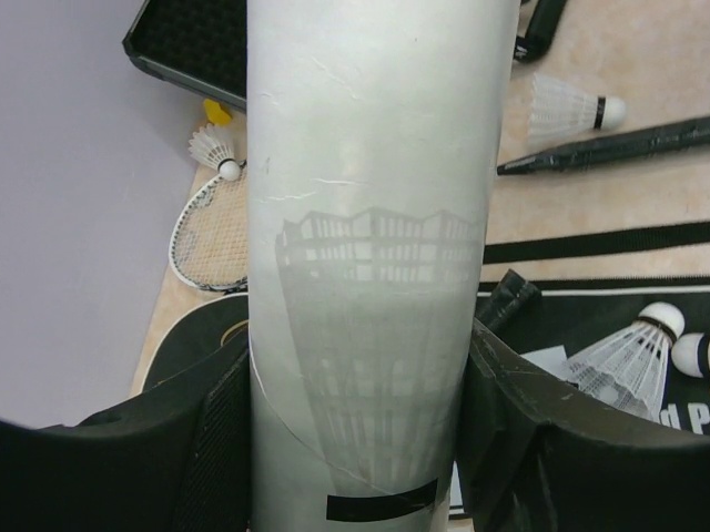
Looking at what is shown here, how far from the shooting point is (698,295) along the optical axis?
0.313 m

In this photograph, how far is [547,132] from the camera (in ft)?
1.330

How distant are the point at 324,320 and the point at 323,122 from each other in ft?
0.115

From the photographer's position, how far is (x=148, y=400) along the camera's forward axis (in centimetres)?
8.1

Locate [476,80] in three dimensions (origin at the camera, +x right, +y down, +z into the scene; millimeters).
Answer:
(21, -32, 83)

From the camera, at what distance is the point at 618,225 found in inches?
14.71

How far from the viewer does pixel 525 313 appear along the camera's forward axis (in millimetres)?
373

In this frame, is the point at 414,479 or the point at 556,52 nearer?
the point at 414,479

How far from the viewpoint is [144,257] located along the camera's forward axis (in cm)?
65.2

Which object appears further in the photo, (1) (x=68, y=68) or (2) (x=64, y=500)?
(1) (x=68, y=68)

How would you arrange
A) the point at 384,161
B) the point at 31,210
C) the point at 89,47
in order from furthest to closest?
the point at 89,47 > the point at 31,210 > the point at 384,161

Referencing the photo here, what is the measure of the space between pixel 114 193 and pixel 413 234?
628mm

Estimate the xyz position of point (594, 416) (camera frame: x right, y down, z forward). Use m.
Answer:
(0.036, 0.023, 0.072)

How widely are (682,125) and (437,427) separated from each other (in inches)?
14.62

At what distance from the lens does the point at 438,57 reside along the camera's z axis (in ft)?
0.257

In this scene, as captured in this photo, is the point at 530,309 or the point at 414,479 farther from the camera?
the point at 530,309

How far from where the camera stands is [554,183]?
41.5cm

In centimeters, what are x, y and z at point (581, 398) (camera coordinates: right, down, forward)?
(3.8, 2.2, 7.9)

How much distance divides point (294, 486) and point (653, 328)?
289mm

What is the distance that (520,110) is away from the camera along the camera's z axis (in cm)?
45.9

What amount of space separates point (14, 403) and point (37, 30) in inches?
16.49

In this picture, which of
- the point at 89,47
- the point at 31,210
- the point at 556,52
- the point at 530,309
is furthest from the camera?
the point at 89,47

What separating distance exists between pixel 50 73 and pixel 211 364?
0.611 meters
